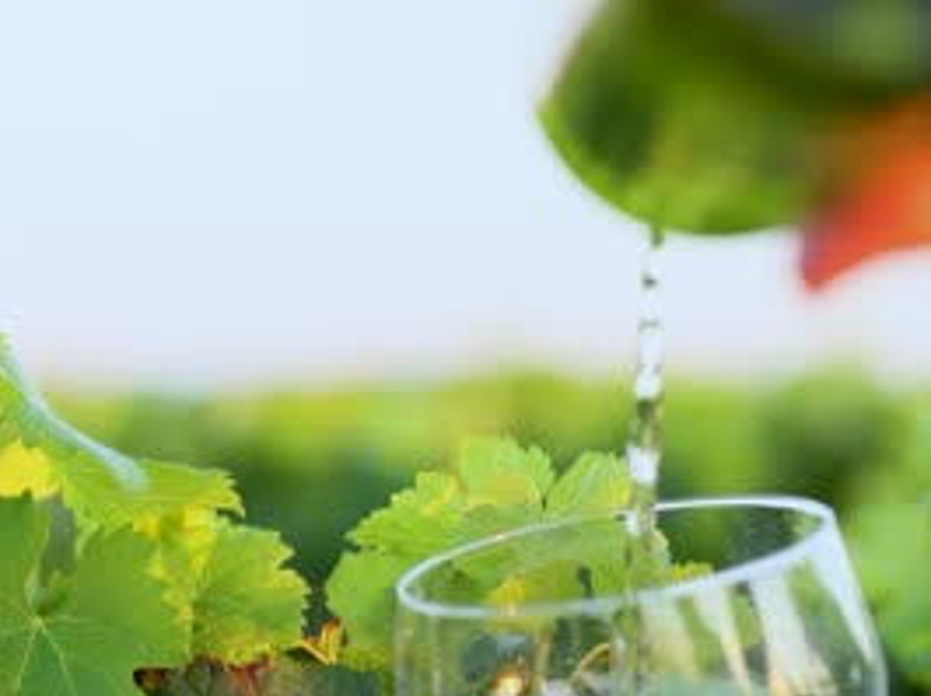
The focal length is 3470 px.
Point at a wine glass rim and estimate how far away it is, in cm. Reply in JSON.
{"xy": [617, 599], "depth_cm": 62.1}
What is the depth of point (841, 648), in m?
0.645
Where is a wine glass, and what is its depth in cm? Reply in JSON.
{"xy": [638, 690], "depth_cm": 64.9}
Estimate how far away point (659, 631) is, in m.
0.626
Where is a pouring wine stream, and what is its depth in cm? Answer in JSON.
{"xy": [642, 536], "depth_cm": 66.4}
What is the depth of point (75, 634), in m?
0.713
